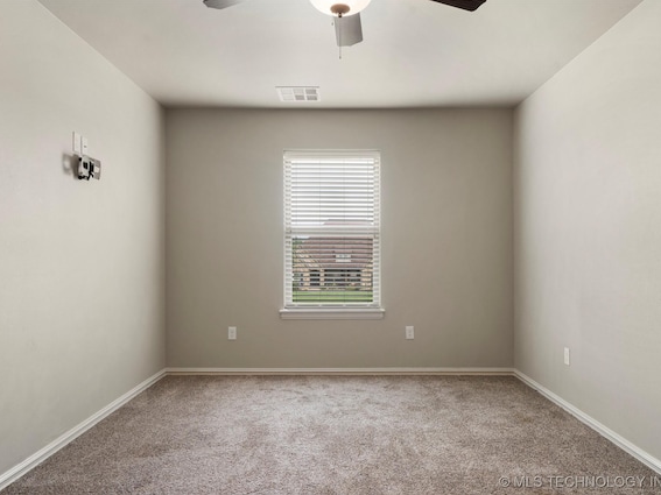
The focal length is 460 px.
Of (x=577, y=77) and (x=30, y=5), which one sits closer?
(x=30, y=5)

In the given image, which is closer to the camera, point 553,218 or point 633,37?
point 633,37

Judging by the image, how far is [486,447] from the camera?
105 inches

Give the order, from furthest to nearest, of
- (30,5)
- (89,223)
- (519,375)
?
(519,375), (89,223), (30,5)

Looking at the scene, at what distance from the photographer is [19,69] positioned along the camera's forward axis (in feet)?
7.89

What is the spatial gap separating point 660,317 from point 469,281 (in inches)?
80.4

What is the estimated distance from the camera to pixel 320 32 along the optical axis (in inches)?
112

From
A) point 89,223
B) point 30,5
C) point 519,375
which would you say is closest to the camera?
point 30,5

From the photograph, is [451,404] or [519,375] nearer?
[451,404]

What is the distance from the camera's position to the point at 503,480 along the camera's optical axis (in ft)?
7.48

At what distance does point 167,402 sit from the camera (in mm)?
3539

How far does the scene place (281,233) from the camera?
4405 millimetres

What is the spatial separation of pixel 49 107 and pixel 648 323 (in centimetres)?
356

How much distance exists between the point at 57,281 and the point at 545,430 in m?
3.16

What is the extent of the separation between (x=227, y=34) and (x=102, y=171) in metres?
1.31

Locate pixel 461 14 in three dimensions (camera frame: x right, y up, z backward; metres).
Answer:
(0.76, 1.35, -2.62)

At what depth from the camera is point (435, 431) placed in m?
2.93

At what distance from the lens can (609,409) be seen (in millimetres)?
2783

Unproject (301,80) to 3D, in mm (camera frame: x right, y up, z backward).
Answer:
(-232, 1335, -3662)

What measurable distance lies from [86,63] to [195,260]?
6.34 feet

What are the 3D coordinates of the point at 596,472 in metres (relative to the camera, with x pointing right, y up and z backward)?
(1.39, -1.17, -2.36)

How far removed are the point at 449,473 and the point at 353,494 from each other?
54cm

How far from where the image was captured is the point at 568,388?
3.28 m
